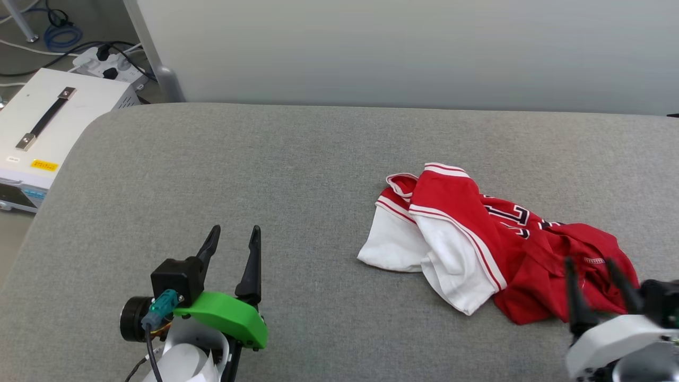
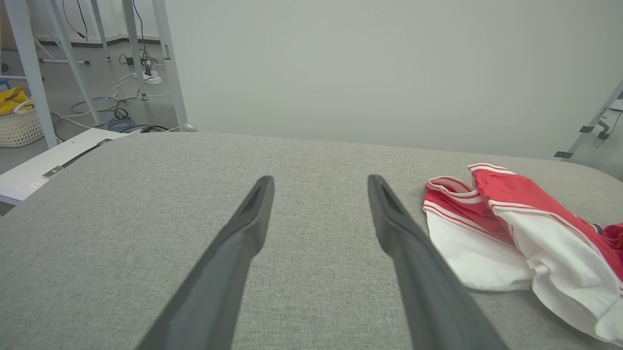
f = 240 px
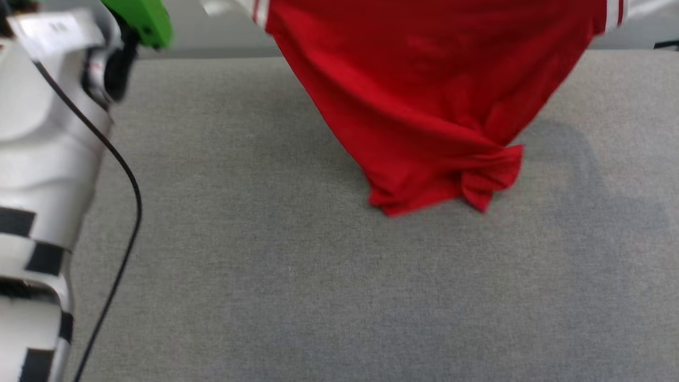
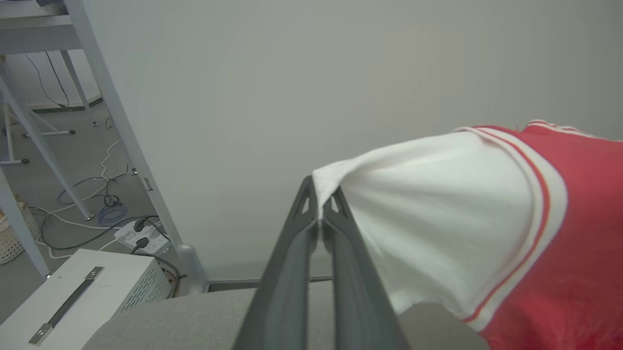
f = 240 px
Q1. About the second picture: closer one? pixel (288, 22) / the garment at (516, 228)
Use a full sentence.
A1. Of pixel (288, 22) and the garment at (516, 228), the shallower in depth is the garment at (516, 228).

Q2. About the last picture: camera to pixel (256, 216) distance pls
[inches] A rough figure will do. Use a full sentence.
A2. Seen from the camera, pixel (256, 216) lies at a depth of 21 inches.

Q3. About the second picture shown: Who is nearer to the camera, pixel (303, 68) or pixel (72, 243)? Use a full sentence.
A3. Of pixel (303, 68) and pixel (72, 243), the one in front from the camera's view is pixel (72, 243).

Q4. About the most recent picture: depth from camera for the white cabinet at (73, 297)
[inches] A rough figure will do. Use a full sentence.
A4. The range from the camera to the white cabinet at (73, 297) is 21 inches.

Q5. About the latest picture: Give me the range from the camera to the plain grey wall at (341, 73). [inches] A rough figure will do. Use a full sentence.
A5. The estimated depth of the plain grey wall at (341, 73) from the camera is 15 inches.

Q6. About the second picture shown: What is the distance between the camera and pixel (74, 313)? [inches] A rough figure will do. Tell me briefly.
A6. The depth at pixel (74, 313) is 7 inches.

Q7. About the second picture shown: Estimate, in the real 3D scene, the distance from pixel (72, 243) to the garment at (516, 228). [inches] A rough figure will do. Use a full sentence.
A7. Going straight from pixel (72, 243) to the garment at (516, 228) covers 17 inches.

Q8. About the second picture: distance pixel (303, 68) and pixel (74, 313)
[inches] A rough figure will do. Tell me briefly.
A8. Pixel (303, 68) and pixel (74, 313) sit about 22 inches from each other.

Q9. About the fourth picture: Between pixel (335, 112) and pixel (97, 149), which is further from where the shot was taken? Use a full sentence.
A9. Between pixel (97, 149) and pixel (335, 112), the more distant from the lens is pixel (97, 149).

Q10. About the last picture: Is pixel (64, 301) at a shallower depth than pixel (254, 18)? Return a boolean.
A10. false

